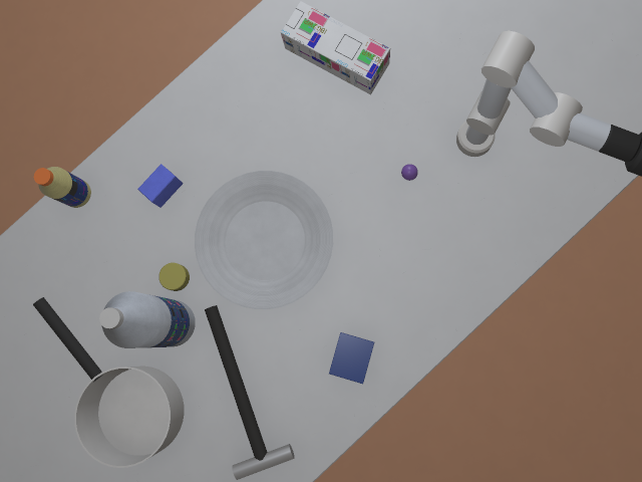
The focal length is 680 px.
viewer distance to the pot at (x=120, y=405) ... 1.27m
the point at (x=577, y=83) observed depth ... 1.29m
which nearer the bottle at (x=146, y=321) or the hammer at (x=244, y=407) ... the bottle
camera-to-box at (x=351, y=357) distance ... 1.18m
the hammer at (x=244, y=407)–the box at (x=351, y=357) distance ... 0.22m
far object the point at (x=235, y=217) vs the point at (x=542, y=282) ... the point at (x=542, y=282)
